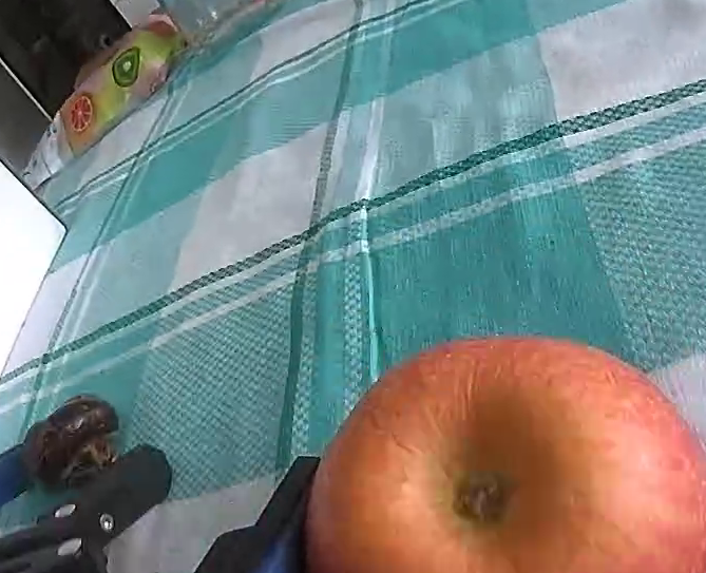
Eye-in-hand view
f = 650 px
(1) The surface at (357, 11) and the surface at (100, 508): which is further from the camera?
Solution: The more distant is the surface at (357, 11).
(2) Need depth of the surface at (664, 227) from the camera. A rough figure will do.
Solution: Its depth is about 16 centimetres.
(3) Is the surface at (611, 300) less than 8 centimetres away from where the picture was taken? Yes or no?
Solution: No.
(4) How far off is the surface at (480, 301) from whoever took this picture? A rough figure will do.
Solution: Its depth is about 18 centimetres.
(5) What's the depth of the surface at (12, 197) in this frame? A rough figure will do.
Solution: I'd say 39 centimetres.
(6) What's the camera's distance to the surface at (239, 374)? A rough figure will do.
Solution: Somewhere near 22 centimetres.
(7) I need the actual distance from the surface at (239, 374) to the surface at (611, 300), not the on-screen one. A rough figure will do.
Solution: My estimate is 12 centimetres.
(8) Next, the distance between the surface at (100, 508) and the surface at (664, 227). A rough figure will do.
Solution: About 18 centimetres, straight-line.
